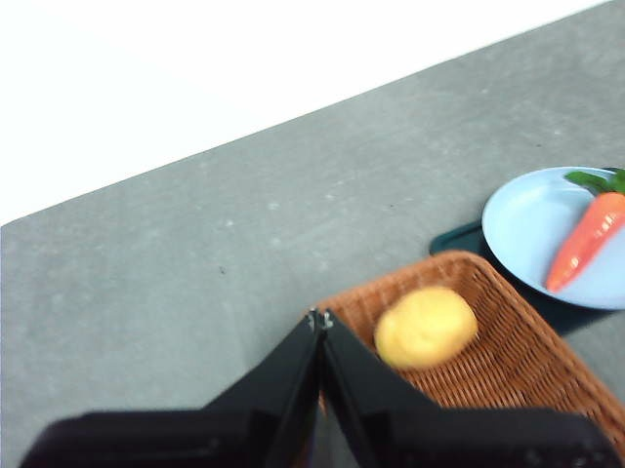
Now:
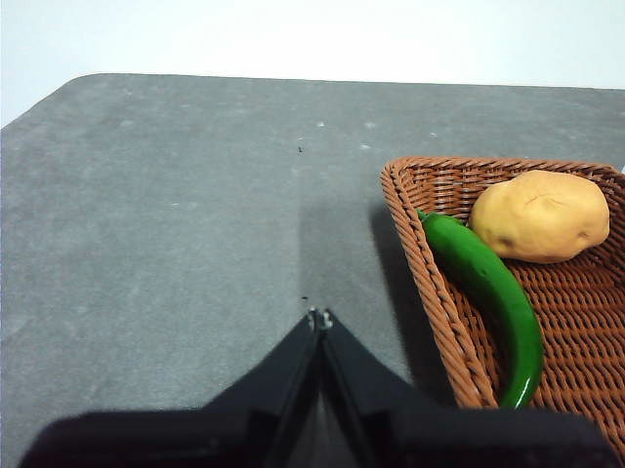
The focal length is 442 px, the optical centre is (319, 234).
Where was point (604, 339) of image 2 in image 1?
hidden
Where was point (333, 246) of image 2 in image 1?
hidden
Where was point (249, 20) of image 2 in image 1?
[121, 128]
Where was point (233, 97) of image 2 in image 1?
[140, 213]
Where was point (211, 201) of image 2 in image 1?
[169, 377]
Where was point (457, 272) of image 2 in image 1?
hidden
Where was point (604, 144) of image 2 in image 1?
[472, 151]
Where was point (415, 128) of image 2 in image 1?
[312, 193]
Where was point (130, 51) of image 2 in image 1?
[21, 197]
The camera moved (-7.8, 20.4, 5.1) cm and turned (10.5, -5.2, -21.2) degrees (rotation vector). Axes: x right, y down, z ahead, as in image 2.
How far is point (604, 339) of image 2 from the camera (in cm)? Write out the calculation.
Match in image 1: hidden, so can't triangulate
Estimated depth: about 26.7 cm
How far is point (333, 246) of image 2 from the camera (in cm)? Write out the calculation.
Match in image 1: hidden, so can't triangulate
Estimated depth: about 35.5 cm
